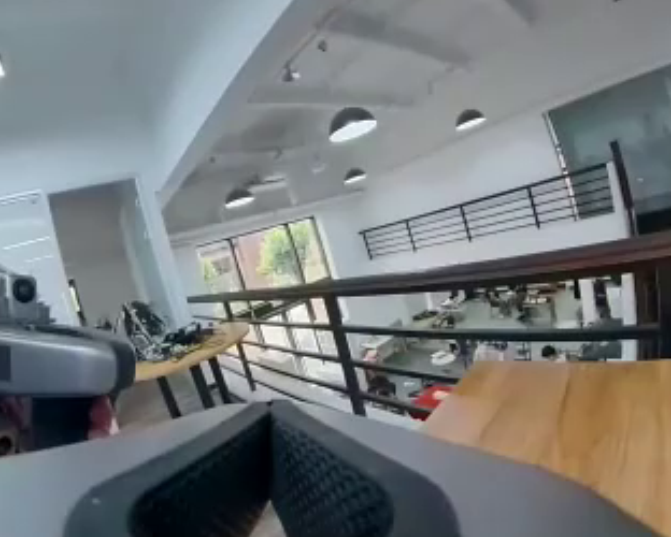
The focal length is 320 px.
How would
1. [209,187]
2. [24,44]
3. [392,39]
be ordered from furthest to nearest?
[209,187], [392,39], [24,44]

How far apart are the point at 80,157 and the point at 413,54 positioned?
4190 mm

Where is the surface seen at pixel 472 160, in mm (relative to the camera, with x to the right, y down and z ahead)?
(2455, -1872, 5500)

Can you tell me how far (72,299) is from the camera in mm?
2174

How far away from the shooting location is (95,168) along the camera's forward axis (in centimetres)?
231.3

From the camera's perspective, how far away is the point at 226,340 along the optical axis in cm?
186.0

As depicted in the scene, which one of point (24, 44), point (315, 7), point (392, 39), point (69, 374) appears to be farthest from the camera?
point (392, 39)

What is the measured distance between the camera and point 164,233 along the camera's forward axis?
2.731 metres

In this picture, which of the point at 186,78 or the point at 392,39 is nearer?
the point at 186,78

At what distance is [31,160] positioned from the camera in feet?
6.429

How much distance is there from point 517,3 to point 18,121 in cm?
593.7

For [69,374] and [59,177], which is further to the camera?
[59,177]

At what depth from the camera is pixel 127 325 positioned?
1.802 m

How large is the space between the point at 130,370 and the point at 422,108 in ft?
20.675

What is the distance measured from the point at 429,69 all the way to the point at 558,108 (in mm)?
2087

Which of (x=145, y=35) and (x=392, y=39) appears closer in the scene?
(x=145, y=35)

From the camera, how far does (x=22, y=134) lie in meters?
1.900

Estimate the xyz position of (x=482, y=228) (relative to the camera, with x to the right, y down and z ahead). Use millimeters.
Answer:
(2668, -686, 5743)

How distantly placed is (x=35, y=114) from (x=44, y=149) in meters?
0.371

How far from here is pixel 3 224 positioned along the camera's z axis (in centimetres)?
183.8

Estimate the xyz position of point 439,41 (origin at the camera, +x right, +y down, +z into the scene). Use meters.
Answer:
(1.606, -3.186, 4.041)

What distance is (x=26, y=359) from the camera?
11.3cm

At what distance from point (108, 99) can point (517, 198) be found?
593.7cm
